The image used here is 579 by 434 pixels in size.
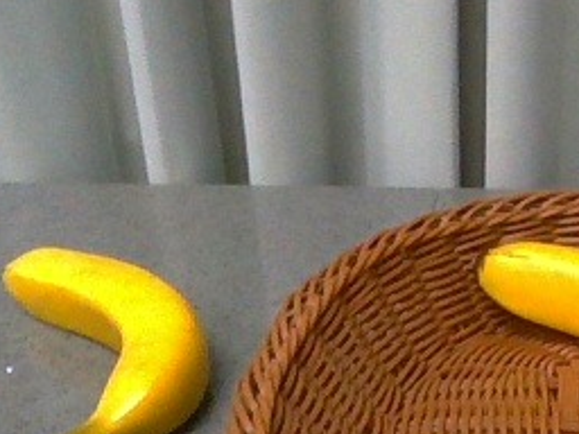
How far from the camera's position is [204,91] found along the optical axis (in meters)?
0.687

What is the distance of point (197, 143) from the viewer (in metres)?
0.692

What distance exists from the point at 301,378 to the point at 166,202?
34.7cm

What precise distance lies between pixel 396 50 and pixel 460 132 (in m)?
0.073

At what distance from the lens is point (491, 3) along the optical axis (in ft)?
1.953

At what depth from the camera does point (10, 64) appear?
0.695 m

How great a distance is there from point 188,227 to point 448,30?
213 mm

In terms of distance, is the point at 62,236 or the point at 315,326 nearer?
the point at 315,326

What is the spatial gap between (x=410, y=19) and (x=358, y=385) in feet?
1.077

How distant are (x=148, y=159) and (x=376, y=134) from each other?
0.168 metres

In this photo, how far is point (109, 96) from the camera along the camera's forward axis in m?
0.721

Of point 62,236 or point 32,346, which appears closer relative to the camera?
point 32,346

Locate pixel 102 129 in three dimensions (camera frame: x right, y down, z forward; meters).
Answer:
(-0.137, -0.063, 0.729)

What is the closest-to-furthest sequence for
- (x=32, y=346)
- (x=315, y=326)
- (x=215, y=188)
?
(x=315, y=326) → (x=32, y=346) → (x=215, y=188)

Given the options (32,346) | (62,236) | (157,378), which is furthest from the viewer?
(62,236)

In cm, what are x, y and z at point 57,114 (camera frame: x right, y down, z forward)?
(-16.5, -7.2, 71.5)

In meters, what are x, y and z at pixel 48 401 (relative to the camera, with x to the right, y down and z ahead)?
(-0.108, 0.085, 0.426)

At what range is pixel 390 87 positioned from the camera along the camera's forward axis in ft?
2.120

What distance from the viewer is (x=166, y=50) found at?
0.663 m

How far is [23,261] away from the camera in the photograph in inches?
19.45

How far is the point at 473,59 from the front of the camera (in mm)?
626

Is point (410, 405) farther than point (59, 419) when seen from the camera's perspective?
No

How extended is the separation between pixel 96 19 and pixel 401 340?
40.9cm
